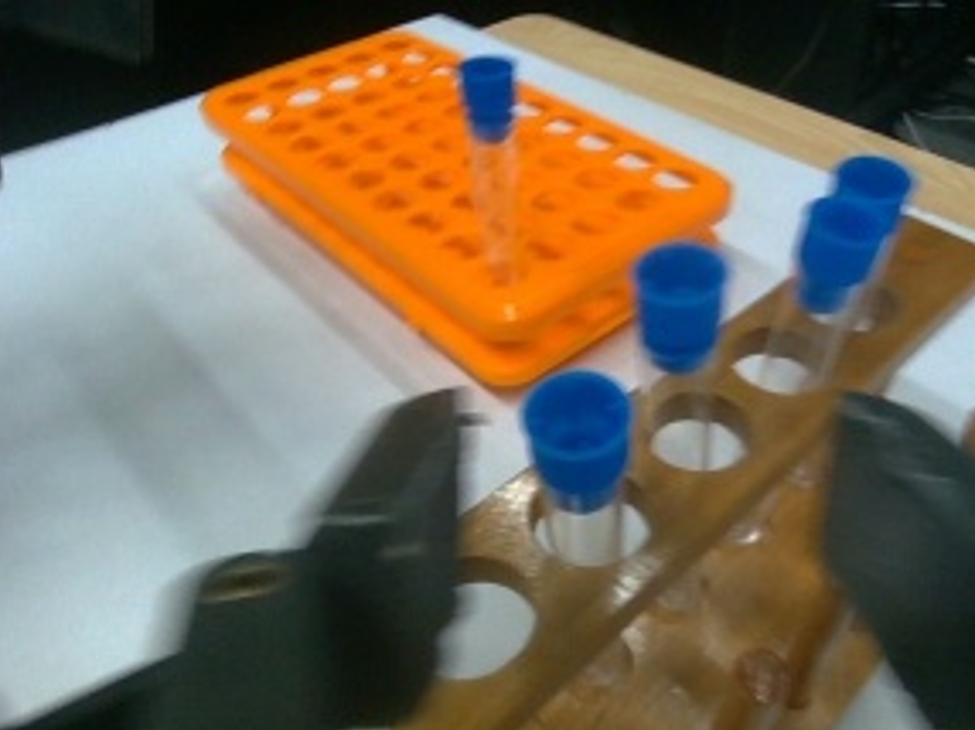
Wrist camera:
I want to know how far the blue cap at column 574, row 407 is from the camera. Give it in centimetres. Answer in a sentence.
From the viewpoint of this photo, the blue cap at column 574, row 407 is 11.0 cm away.
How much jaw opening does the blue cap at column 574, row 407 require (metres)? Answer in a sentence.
The width across the blue cap at column 574, row 407 works out to 0.014 m.
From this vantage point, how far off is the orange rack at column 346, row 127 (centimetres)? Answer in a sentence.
Along the camera's viewing axis, the orange rack at column 346, row 127 is 34.0 cm out.
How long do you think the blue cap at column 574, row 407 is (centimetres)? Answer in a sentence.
The true length of the blue cap at column 574, row 407, not its pixel size, is 2.1 cm.
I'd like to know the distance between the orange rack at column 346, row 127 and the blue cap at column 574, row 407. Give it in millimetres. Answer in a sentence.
As the crow flies, the orange rack at column 346, row 127 to the blue cap at column 574, row 407 is 283 mm.
